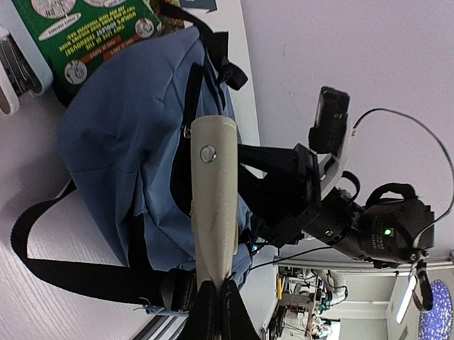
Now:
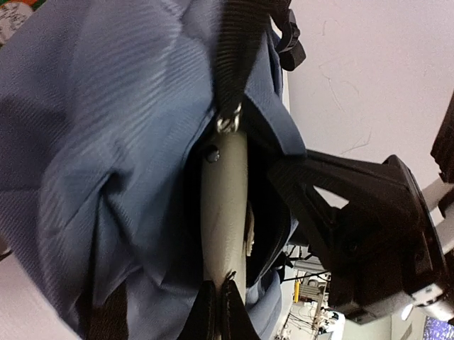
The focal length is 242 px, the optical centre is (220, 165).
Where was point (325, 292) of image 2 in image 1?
[315, 300]
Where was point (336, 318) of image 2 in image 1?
[328, 324]
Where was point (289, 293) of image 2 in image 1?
[270, 287]
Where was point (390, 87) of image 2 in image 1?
hidden
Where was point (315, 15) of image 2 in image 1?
[277, 40]
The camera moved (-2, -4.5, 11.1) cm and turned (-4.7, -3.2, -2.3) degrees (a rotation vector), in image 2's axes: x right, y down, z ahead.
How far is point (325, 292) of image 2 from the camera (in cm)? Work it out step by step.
In image 1: (315, 300)
Lens distortion: too large to triangulate
Depth ≈ 259.1 cm
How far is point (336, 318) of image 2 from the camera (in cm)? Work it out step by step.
In image 1: (328, 324)
Lens distortion: too large to triangulate
Depth ≈ 224.5 cm
